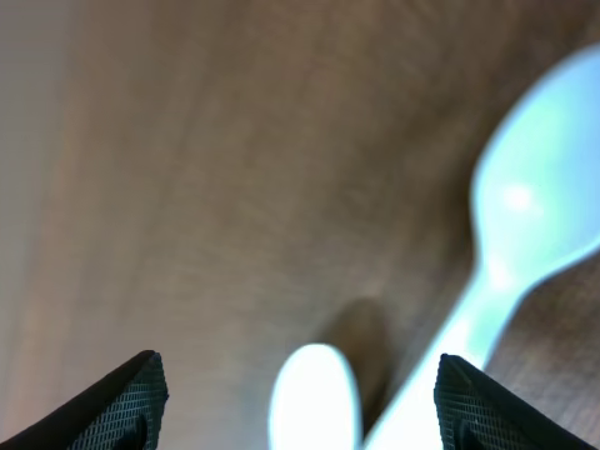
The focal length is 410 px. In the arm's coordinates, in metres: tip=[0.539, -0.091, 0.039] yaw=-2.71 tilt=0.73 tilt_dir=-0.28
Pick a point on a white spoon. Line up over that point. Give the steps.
White spoon: at (313, 414)
Spot straight below the gripper: (379, 333)
Gap right in the image: about -0.024 m
Gap up in the image: about -0.032 m
Image right, in the arm's axes = (cos(yaw), sin(yaw)) = (cos(-2.71), sin(-2.71)) = (-0.908, -0.418)
Image up, in the arm's axes = (-sin(yaw), cos(yaw)) = (0.418, -0.908)
Move = gap right * image right + gap up * image up = -0.024 * (-0.908, -0.418) + (-0.032) * (0.418, -0.908) = (0.008, 0.039) m
Goal = tip + move = (0.539, -0.091) + (0.008, 0.039) = (0.547, -0.052) m
Distance to move = sqrt(0.008^2 + 0.039^2) = 0.040 m
Lined up to begin with (within 0.02 m)? 0.040 >= 0.02, so no
